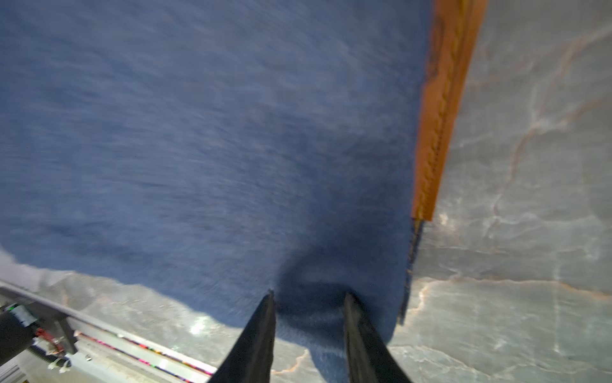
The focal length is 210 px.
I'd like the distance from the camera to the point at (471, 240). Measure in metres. 0.092 m
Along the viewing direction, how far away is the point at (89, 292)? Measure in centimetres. 23.6 cm
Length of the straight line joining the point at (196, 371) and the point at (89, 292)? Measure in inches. 5.7 in
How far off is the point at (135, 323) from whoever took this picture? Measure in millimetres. 224 mm
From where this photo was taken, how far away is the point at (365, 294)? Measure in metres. 0.104 m
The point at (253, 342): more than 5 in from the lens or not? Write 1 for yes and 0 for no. 0
